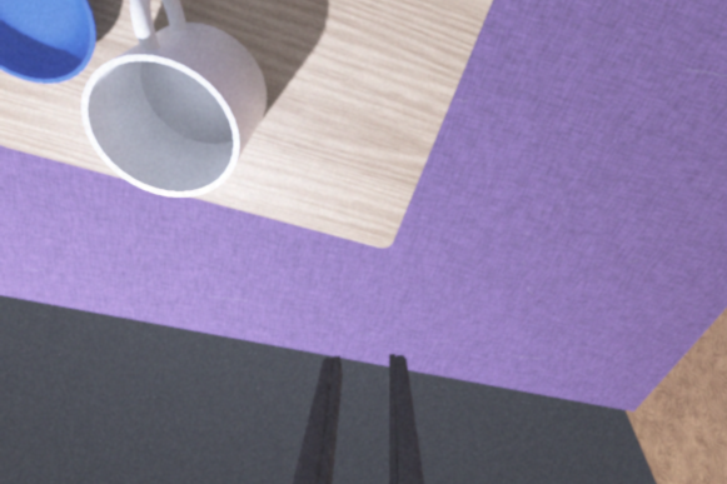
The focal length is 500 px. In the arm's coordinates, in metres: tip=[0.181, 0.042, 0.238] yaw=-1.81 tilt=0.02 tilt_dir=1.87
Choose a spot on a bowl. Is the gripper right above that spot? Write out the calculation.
Bowl: at (41, 15)
Going straight down, the gripper lands at: (386, 68)
Gap right in the picture ≈ -0.227 m
Gap up in the picture ≈ 0.041 m
Picture right, in the arm's axes = (cos(yaw), sin(yaw)) = (cos(-1.81), sin(-1.81)) = (-0.237, -0.972)
Picture up, in the arm's axes = (-sin(yaw), cos(yaw)) = (0.972, -0.237)
Move = gap right · picture right + gap up · picture up = -0.227 · (-0.237, -0.972) + 0.041 · (0.972, -0.237) = (0.094, 0.211) m
Target = tip + move = (0.181, 0.042) + (0.094, 0.211) = (0.275, 0.253) m
Distance to move = √(0.094² + 0.211²) = 0.231 m
Lined up (within 0.02 m)? 0.231 ≥ 0.02, so no
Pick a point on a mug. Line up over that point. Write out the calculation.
Mug: at (169, 105)
Going straight down, the gripper lands at: (386, 68)
Gap right in the picture ≈ -0.160 m
Gap up in the picture ≈ -0.023 m
Picture right, in the arm's axes = (cos(yaw), sin(yaw)) = (cos(-1.81), sin(-1.81)) = (-0.237, -0.972)
Picture up, in the arm's axes = (-sin(yaw), cos(yaw)) = (0.972, -0.237)
Move = gap right · picture right + gap up · picture up = -0.160 · (-0.237, -0.972) + (-0.023) · (0.972, -0.237) = (0.016, 0.161) m
Target = tip + move = (0.181, 0.042) + (0.016, 0.161) = (0.197, 0.203) m
Distance to move = √(0.016² + 0.161²) = 0.162 m
Already lined up (within 0.02 m)? 0.162 ≥ 0.02, so no
